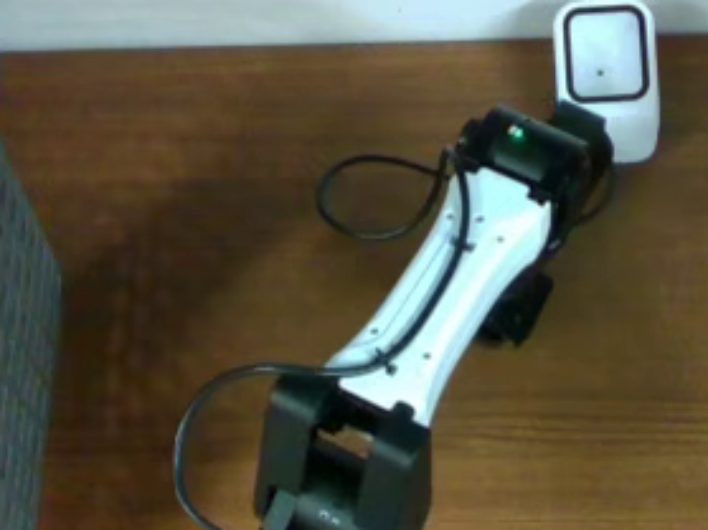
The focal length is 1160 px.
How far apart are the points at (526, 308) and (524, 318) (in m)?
0.009
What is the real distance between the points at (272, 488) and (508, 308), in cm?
28.4
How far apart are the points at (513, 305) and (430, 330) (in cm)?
24.2
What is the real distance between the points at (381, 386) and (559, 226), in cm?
19.7
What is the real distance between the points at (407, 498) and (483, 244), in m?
0.161
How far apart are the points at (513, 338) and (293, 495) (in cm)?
26.9
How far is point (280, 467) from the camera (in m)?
0.660
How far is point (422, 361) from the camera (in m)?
0.649
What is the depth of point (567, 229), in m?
0.763
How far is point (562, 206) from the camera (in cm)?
74.7
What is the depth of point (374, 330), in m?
0.658
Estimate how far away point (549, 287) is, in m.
0.910
